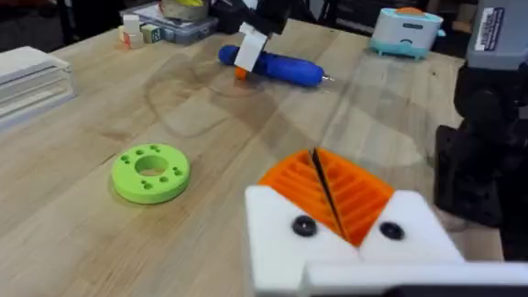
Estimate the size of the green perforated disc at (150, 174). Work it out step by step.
Real span: about 8.5 cm
Edges: (112, 174), (189, 174)
Span in pixels = 189 - 112 = 77 px
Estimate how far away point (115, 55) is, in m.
0.665
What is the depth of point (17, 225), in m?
0.331
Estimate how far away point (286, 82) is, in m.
0.631
